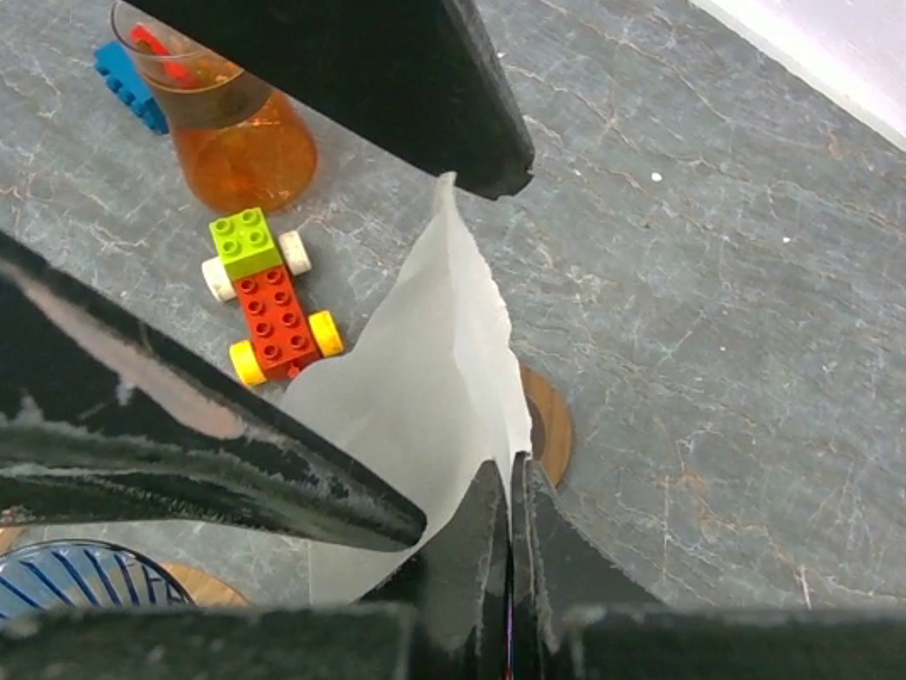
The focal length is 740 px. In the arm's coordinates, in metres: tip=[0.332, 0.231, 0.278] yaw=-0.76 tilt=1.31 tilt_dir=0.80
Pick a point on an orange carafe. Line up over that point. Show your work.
Orange carafe: pixel (240, 131)
Spot straight below the gripper: (503, 626)
Error right in the picture ≈ -0.161 m
Error up in the picture ≈ 0.279 m
Picture right, in the arm's axes = (cos(yaw), sin(yaw)) = (cos(-0.76), sin(-0.76)) = (0.725, -0.689)
Picture up, in the arm's axes = (-sin(yaw), cos(yaw)) = (0.689, 0.725)
Move = error right · picture right + error up · picture up = -0.161 · (0.725, -0.689) + 0.279 · (0.689, 0.725) = (0.076, 0.313) m
Target = tip + move = (0.332, 0.231) + (0.076, 0.313) = (0.408, 0.544) m
Distance to move = √(0.076² + 0.313²) = 0.322 m
Already lined up (within 0.02 m)? 0.322 ≥ 0.02, so no
